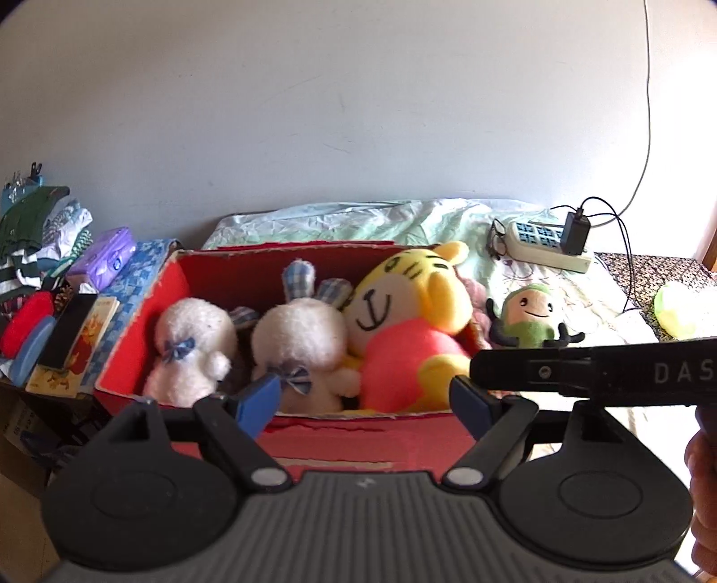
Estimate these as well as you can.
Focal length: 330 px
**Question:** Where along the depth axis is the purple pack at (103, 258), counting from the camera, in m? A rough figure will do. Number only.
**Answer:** 0.48

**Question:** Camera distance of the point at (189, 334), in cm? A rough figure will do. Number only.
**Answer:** 25

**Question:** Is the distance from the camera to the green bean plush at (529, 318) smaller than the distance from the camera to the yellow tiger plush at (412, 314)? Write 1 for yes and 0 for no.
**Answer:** 0

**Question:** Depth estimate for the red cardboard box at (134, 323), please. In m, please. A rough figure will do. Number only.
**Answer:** 0.24

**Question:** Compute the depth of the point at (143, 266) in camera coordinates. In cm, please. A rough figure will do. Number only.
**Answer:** 54

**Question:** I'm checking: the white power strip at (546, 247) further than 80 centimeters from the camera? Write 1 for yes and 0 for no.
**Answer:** 0

